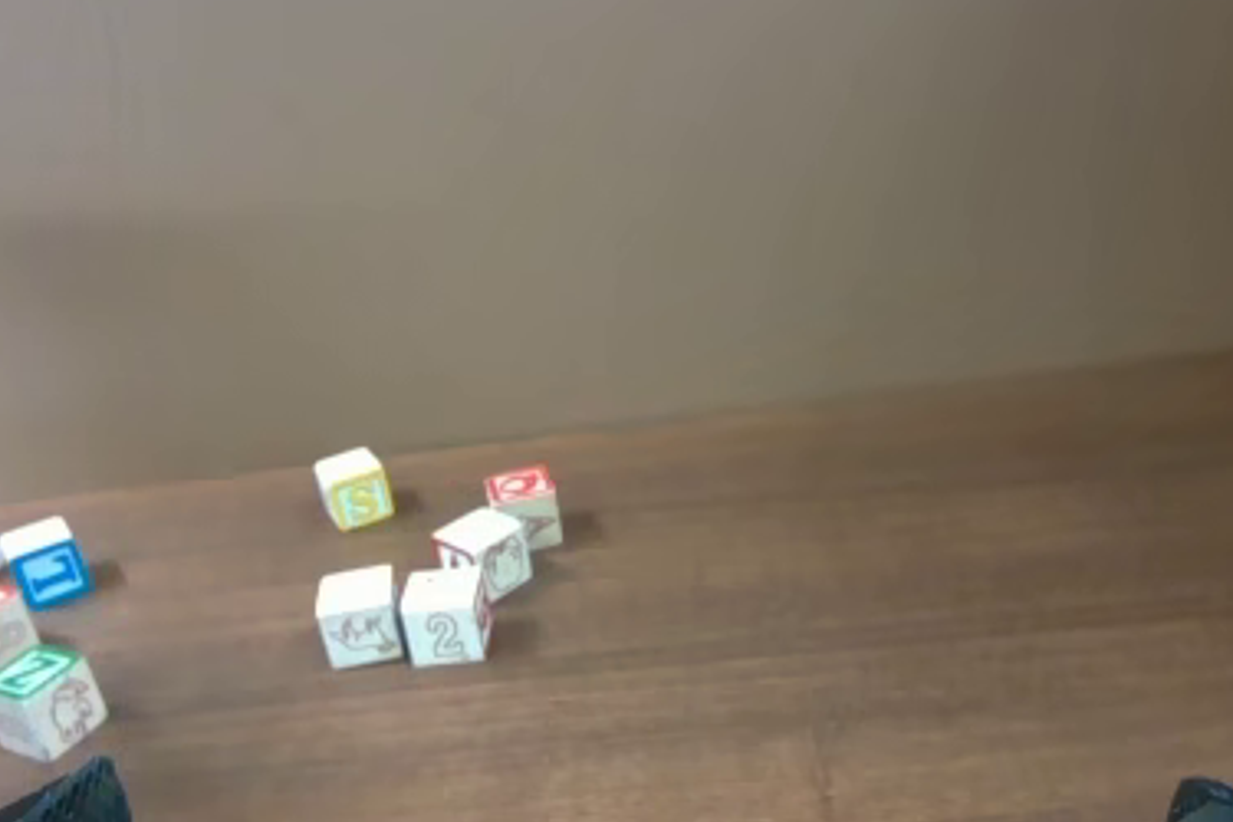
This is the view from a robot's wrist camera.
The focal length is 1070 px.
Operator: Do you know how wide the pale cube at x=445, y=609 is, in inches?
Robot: 1.4 in.
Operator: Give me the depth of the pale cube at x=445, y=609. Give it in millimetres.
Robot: 432 mm.
